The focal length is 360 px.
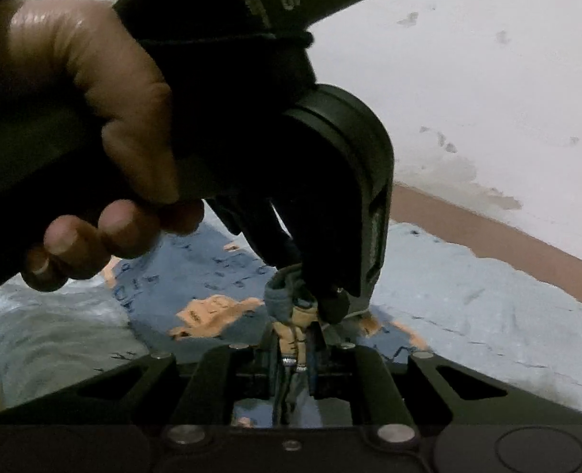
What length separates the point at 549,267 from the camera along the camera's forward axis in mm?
829

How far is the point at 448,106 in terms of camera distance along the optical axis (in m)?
1.236

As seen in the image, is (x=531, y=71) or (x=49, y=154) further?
(x=531, y=71)

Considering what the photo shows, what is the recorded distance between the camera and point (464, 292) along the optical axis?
43.5cm

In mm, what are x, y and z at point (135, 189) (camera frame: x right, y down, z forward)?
(-45, -14, 96)

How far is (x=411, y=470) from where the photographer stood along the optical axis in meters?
0.046

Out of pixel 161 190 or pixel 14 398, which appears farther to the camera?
pixel 14 398

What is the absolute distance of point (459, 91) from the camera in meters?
1.197

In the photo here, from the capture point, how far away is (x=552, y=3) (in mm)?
861

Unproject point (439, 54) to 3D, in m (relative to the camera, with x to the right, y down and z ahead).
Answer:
(0.589, -0.728, 1.196)

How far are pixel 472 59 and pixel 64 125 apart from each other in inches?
57.23

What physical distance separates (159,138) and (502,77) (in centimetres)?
142.0

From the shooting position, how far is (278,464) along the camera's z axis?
0.050 m

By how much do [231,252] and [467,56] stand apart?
1278 mm

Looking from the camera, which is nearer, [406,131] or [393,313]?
[393,313]

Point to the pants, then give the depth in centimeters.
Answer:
(211,313), 28.7 centimeters

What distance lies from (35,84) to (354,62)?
1.550 meters

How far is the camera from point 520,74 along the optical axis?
1.036 m
